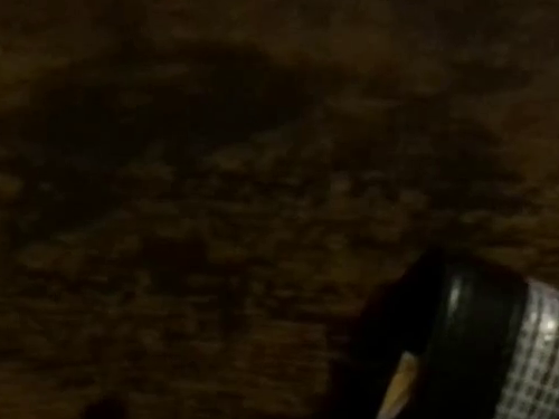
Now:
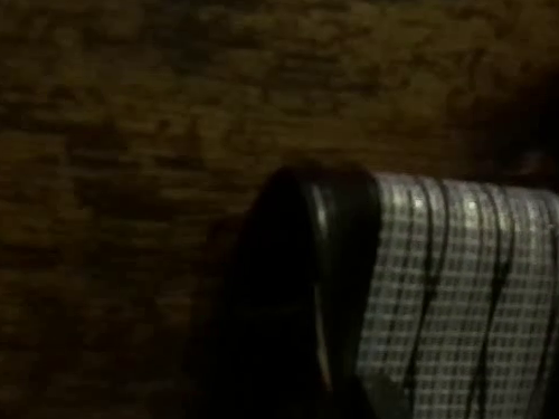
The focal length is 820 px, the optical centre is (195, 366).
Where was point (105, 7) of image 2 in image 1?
[374, 215]
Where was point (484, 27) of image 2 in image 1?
out of view
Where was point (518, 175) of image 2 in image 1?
out of view
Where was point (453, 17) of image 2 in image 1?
out of view
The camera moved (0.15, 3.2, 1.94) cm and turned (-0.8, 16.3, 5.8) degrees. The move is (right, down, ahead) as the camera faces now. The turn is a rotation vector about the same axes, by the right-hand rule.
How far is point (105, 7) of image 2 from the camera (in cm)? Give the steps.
In image 1: (374, 215)
Lens distortion: small
Corrected for the turn = (374, 215) rotated by (0.8, -16.3, -5.8) degrees = (122, 201)
Disparity in y = 201 - 7 = 194 px
Pixels from centre = 201 - 366 = -165 px
Depth = (focal length · move down - pixels from centre · move ahead) / disparity = (820 · 3.2 - (-165) · 1.94) / 194 = (2624 - (-320.1)) / 194 = 2944.1 / 194 = 15.2 cm
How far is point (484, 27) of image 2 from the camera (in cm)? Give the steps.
In image 1: out of view, so can't triangulate
Estimated depth ≈ 18.4 cm
